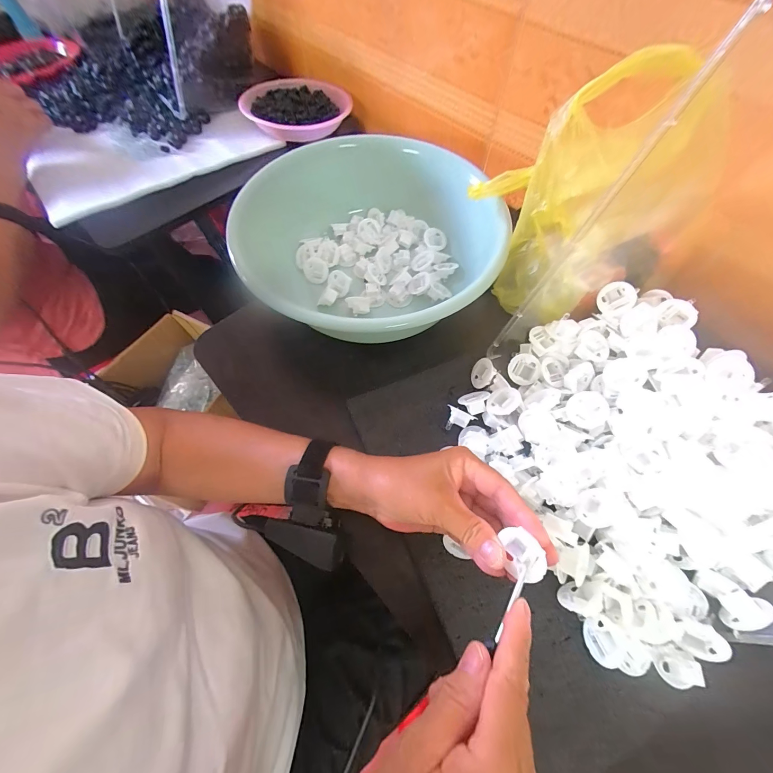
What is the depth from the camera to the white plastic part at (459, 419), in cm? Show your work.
Edge pixels: (448, 418), (476, 418)
Physical span across the line of sight ≈ 2.8 cm
Span in pixels = 476 − 448 = 28 px
Focal length ≈ 330 px
Depth = focal length × physical span ÷ span in pixels = 330 × 2.8 ÷ 28 = 33.0 cm
